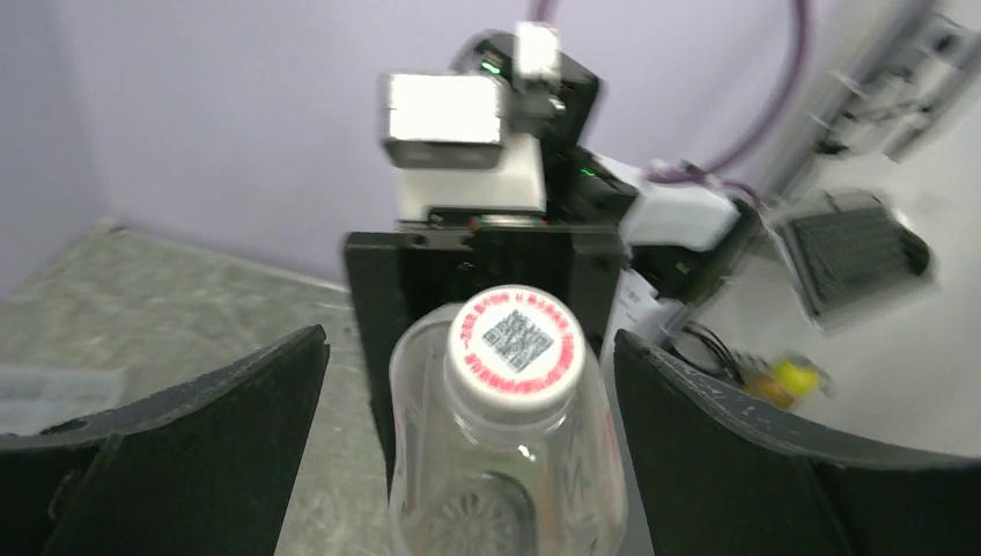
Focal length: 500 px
<question>Sideways move to line up with the whitish round cap @ column 516, row 346, please. Answer in m. Reply in plain English.</question>
<answer>Approximately 0.012 m right.</answer>
